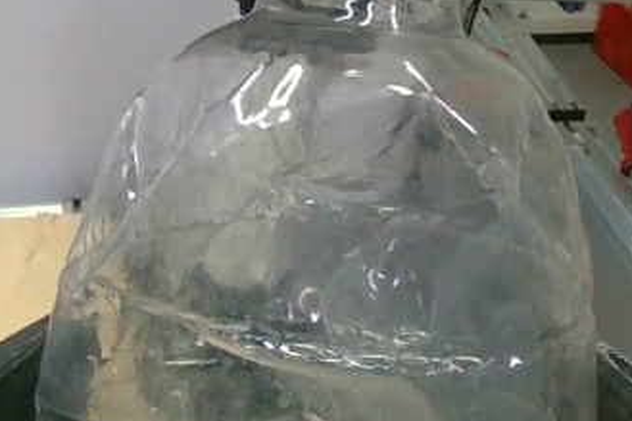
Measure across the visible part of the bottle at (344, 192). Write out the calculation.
True size ≈ 5.9 cm
Endpoints: (94, 191), (574, 194)
Size in the image = √((574 - 94)² + (194 - 191)²) = 480 px
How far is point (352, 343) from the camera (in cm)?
9.0
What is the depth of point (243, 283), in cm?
9.1
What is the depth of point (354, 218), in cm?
9.0
